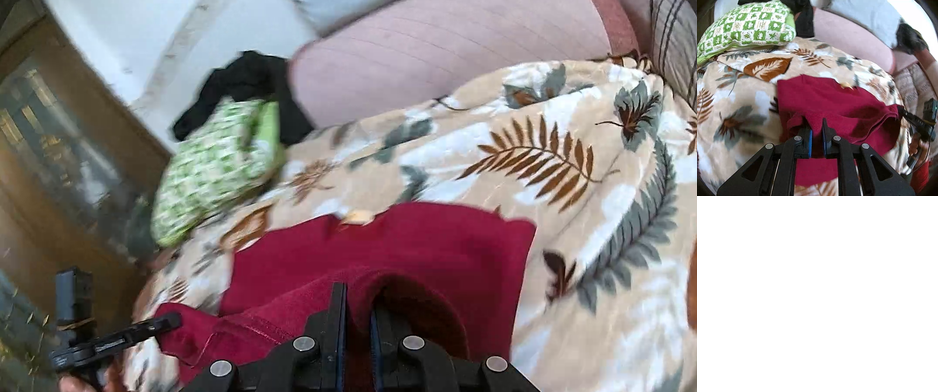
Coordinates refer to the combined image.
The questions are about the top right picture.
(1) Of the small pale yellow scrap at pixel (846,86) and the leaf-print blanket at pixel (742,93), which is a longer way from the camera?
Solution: the small pale yellow scrap
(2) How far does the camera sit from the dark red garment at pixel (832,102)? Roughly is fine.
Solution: 0.24 m
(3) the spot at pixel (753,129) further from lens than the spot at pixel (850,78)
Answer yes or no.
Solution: no
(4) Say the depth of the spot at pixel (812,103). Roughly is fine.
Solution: 0.22 m
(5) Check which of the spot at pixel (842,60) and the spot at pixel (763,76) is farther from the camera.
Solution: the spot at pixel (842,60)
